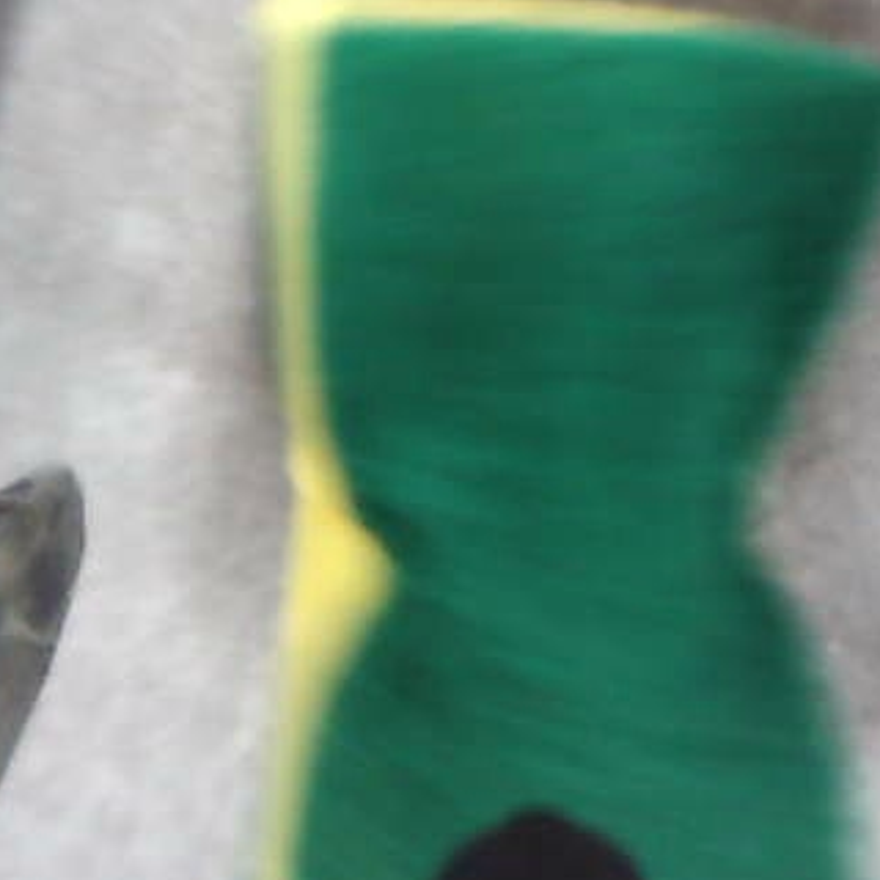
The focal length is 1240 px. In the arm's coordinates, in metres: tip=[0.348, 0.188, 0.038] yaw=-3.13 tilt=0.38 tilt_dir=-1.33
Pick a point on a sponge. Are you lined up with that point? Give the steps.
Sponge: at (554, 482)
Spot straight below the gripper: (518, 497)
Error right in the picture ≈ 0.004 m
Error up in the picture ≈ 0.002 m
Picture right, in the arm's axes = (cos(yaw), sin(yaw)) = (cos(-3.13), sin(-3.13)) = (-1.000, -0.012)
Picture up, in the arm's axes = (-sin(yaw), cos(yaw)) = (0.012, -1.000)
Move = error right × picture right + error up × picture up = 0.004 × (-1.000, -0.012) + 0.002 × (0.012, -1.000) = (-0.004, -0.002) m
Goal = tip + move = (0.348, 0.188) + (-0.004, -0.002) = (0.344, 0.186) m
Length of the move = √((-0.004)² + (-0.002)²) = 0.004 m
Lined up (within 0.02 m)? 0.004 < 0.02, so yes
